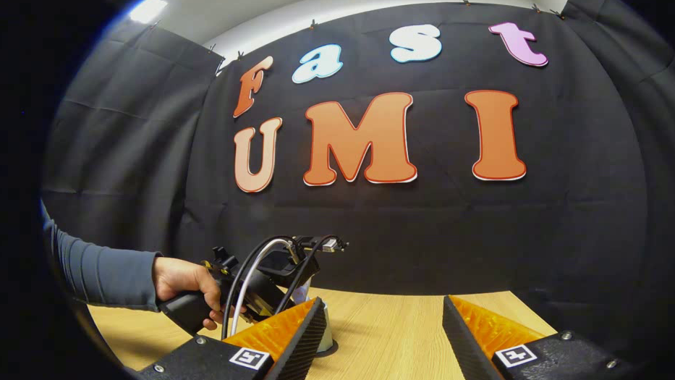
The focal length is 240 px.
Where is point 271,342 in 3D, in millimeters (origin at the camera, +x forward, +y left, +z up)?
(85, 36, -80)

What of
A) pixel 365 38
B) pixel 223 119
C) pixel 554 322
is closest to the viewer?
pixel 554 322

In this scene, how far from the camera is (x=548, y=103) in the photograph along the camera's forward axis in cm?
38.0

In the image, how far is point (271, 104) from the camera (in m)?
0.85

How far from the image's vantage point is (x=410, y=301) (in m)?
0.52

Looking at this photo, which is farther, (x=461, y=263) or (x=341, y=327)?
(x=461, y=263)

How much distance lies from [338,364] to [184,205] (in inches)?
46.11

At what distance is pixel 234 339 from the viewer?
8.3 centimetres

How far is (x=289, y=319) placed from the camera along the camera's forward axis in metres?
0.11

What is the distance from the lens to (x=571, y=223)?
1.145 ft

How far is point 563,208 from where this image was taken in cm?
36.7

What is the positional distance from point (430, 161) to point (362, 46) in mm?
536

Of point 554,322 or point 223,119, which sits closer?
point 554,322

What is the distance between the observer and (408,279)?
571 millimetres

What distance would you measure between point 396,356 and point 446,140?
1.801ft

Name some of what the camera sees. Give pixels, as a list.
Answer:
- cup [327, 334]
- long grey-blue sleeve [105, 272]

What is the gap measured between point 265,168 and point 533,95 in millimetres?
914

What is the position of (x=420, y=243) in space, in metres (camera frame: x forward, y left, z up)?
(0.559, -0.212, -0.158)
